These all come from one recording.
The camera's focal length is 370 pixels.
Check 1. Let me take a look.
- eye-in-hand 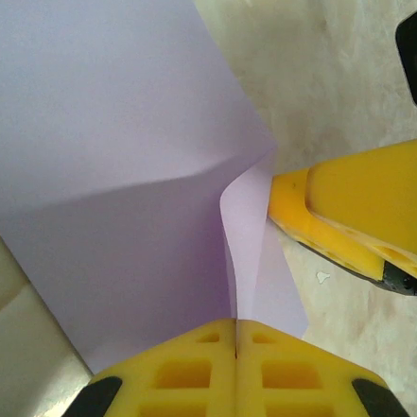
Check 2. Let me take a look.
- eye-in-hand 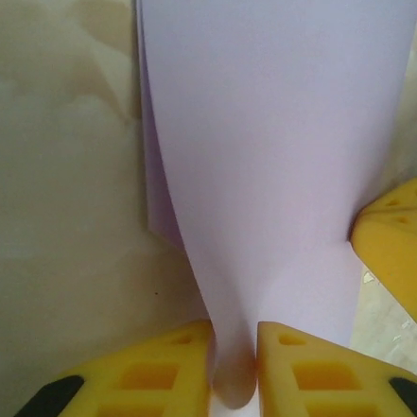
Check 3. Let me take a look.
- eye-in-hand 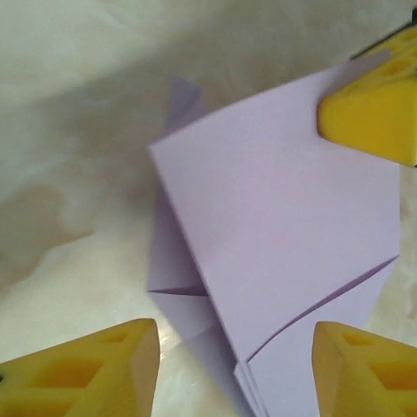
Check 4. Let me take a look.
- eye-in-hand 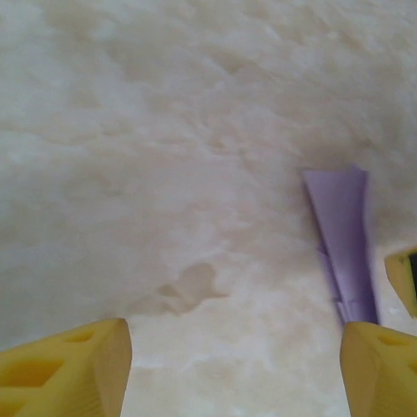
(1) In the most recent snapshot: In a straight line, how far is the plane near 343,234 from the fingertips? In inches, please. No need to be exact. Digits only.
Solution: 9
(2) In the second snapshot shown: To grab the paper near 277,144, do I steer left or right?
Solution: right
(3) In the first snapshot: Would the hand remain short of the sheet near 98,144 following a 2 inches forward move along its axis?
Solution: No.
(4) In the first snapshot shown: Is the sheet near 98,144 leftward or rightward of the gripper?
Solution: left
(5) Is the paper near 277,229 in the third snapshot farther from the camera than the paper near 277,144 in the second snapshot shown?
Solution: Yes.
